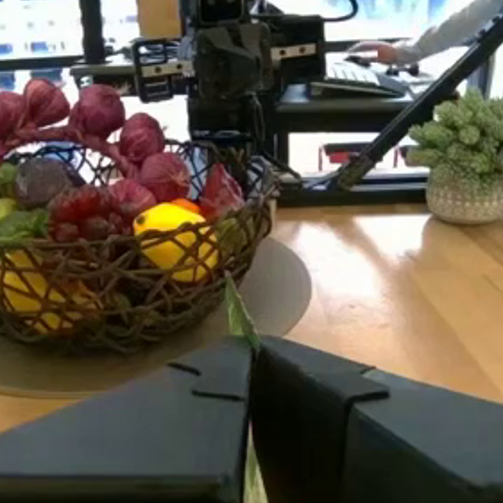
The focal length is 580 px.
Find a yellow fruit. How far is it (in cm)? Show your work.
Location: (185, 253)
Edges: (142, 213), (213, 267)
Size in the image = √((213 − 142)² + (267 − 213)²) = 89 px
Actual size ≈ 6.5 cm
Distance from the camera = focal length × actual size / size in the image = 580 × 6.5 / 89 = 42.4 cm
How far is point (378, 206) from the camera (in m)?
0.76
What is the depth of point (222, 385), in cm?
7.5
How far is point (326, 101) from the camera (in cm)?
115.0
